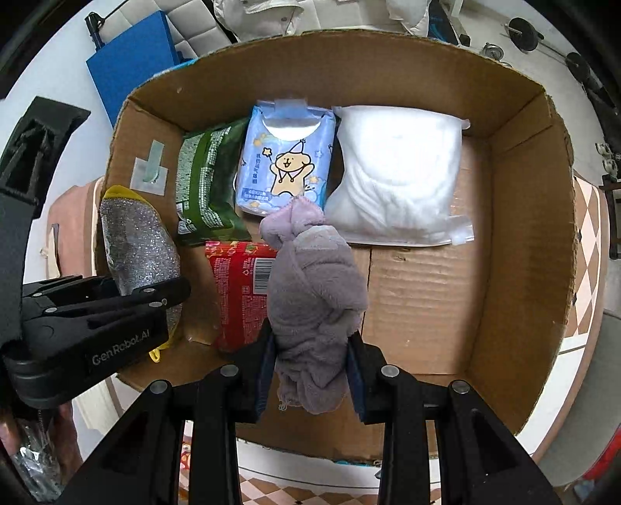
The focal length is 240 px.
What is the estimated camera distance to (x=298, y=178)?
0.592 ft

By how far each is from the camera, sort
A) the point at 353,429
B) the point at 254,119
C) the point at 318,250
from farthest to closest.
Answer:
the point at 254,119, the point at 353,429, the point at 318,250

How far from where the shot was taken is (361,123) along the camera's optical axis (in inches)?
5.63

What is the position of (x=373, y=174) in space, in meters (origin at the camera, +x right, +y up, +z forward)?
(0.043, 0.058, 0.144)

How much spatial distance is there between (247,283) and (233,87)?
0.161 meters

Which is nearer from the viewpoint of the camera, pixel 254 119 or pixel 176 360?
pixel 254 119

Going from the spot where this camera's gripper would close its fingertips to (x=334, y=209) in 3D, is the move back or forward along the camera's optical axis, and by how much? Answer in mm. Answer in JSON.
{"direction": "forward", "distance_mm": 43}

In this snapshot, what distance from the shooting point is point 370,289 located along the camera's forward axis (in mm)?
207

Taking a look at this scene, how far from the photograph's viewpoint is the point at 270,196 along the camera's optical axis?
0.187 metres

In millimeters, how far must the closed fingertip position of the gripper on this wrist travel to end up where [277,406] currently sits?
78

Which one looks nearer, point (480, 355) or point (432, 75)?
point (432, 75)

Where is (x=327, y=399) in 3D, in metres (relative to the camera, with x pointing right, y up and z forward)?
(0.010, -0.068, 0.106)

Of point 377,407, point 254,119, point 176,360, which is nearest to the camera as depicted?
point 377,407

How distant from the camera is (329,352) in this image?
0.334 ft

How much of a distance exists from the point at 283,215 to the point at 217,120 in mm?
161

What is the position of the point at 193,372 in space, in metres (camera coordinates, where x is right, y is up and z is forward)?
(-0.106, -0.101, 0.187)

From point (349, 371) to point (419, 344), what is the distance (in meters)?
0.141

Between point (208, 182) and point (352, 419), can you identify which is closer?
point (352, 419)

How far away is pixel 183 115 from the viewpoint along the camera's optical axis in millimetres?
175

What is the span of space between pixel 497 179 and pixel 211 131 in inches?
10.62

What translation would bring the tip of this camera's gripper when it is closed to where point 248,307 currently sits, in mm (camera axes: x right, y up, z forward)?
(-50, 1, 61)

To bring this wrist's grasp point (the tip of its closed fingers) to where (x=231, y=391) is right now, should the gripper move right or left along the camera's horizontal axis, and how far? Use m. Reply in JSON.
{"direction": "left", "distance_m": 0.026}

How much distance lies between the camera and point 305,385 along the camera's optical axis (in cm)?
10.6

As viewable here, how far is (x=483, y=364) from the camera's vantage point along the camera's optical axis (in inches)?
6.49

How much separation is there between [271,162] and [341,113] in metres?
0.070

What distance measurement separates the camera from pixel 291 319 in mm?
103

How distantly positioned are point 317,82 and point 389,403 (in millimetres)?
195
